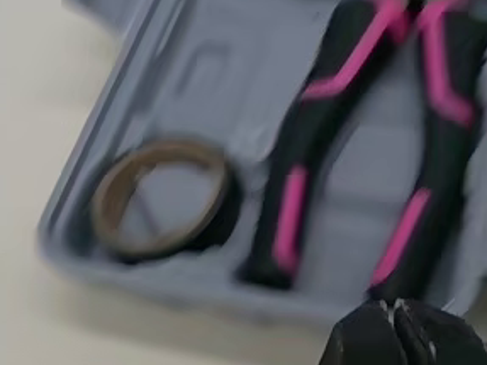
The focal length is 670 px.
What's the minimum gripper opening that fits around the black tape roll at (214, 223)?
4 centimeters
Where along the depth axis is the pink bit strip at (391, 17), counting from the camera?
19 centimeters
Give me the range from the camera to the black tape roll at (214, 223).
18 centimeters
